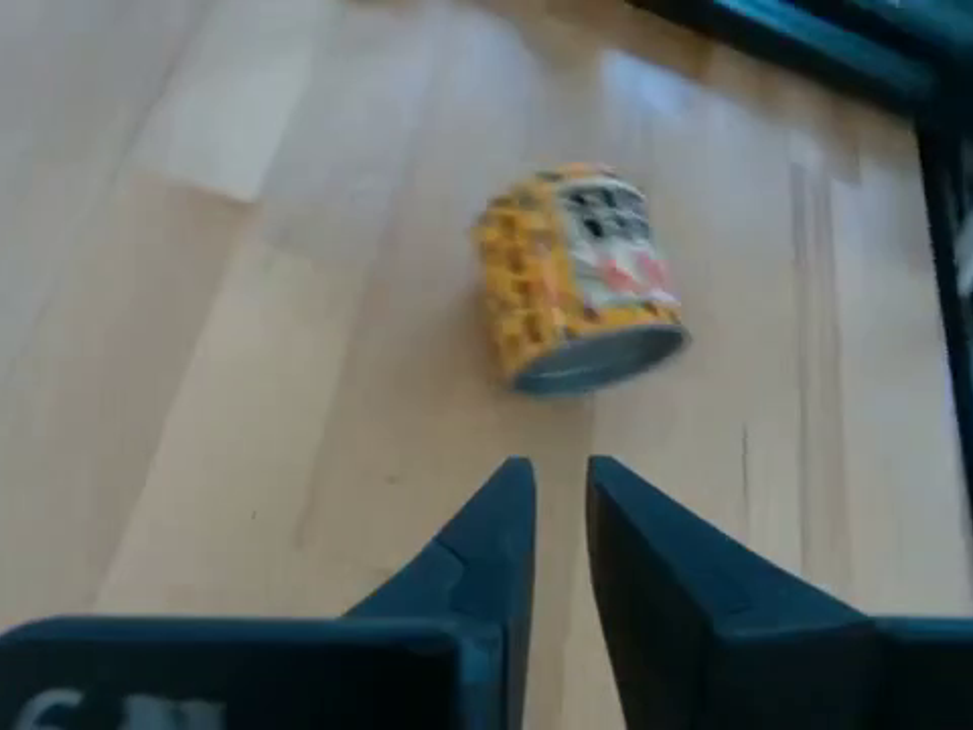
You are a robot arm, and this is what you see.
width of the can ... 0.060 m
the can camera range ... 0.202 m
